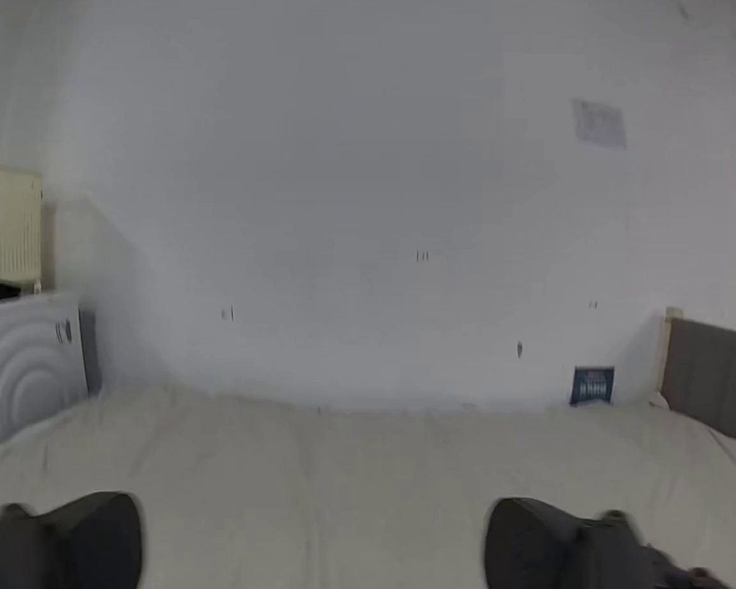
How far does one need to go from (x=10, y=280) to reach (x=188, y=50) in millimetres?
1121

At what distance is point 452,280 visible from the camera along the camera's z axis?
1.144m

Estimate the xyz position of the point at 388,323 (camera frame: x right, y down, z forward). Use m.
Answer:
(0.066, 0.092, 1.157)

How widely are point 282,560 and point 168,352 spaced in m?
1.016

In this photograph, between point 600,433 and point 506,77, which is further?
point 506,77

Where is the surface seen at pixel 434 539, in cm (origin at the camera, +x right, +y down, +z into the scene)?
(11.7, 37.8, 48.4)

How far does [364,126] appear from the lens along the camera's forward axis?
3.664ft

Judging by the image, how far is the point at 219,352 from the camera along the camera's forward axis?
3.905ft

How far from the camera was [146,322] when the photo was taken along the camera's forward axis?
1201 millimetres

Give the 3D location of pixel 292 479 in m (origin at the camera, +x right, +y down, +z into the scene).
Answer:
(-0.141, 0.358, 0.638)

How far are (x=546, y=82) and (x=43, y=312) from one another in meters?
1.894

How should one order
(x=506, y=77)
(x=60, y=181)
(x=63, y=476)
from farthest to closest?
(x=60, y=181)
(x=506, y=77)
(x=63, y=476)

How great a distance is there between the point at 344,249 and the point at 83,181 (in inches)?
45.34

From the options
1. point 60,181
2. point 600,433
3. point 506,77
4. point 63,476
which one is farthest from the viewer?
point 60,181

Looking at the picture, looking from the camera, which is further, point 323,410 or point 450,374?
point 450,374

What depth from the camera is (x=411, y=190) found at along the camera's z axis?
1.129 metres

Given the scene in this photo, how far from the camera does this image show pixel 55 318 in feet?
3.113

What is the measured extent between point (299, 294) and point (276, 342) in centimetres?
17.7

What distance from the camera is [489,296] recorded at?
1.142 metres

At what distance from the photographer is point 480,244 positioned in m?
1.134

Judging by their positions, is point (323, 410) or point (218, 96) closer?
point (323, 410)

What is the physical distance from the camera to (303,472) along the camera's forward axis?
0.671 metres

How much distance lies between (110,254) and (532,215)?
5.067 ft
